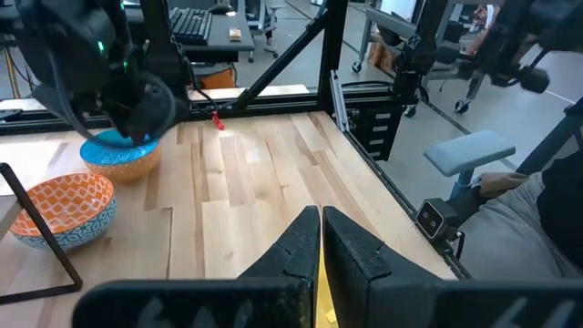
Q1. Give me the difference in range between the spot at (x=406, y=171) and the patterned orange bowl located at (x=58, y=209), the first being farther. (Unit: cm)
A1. I'd say 177 centimetres.

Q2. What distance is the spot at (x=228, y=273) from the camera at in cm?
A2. Roughly 39 centimetres.

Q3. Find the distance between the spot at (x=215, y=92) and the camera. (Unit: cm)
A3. 84 centimetres from the camera.

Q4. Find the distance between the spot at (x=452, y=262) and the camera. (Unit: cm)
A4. The spot at (x=452, y=262) sits about 42 centimetres away.

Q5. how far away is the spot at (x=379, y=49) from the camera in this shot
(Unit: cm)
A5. Depth: 370 centimetres.

